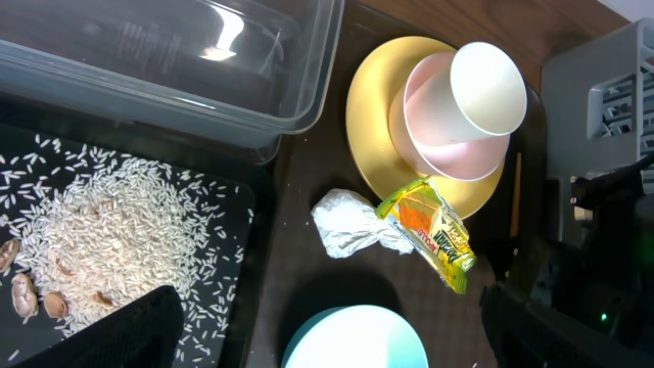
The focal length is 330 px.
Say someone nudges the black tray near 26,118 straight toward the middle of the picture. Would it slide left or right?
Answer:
Right
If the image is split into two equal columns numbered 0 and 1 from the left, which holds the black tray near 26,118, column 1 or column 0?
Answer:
Column 0
